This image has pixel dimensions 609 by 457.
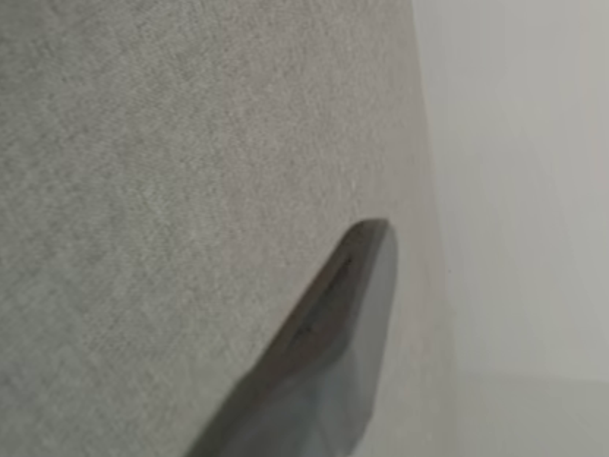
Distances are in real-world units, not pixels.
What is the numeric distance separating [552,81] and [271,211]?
413mm

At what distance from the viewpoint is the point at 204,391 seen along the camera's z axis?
213 millimetres

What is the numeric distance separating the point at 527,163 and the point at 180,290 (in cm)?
50.0

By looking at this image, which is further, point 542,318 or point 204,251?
point 542,318

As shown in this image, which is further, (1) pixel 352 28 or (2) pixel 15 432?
(1) pixel 352 28

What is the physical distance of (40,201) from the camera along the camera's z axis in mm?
160

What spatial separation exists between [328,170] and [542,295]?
0.547m

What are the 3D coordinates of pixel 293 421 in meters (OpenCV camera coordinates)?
(-0.001, 0.020, 0.081)

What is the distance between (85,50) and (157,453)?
0.099 m

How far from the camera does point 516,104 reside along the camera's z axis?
598 millimetres

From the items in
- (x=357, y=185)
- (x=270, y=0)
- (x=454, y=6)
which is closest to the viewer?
(x=270, y=0)

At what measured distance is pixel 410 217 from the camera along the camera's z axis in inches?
13.92

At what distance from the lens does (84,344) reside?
0.176 metres

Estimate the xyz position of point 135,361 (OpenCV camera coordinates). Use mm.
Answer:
(-36, 29, 189)

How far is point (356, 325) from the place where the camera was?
9.1 centimetres

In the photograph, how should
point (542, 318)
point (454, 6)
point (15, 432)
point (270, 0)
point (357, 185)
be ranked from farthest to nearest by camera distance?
point (542, 318) > point (454, 6) > point (357, 185) > point (270, 0) > point (15, 432)

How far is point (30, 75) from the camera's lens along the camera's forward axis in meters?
0.153

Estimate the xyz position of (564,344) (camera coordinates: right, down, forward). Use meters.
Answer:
(0.282, 0.136, 0.782)

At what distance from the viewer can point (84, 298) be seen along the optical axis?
174 mm

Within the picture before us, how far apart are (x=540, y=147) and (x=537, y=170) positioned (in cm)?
2.8

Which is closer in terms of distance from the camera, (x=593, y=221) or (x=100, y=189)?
(x=100, y=189)

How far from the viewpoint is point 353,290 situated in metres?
0.095
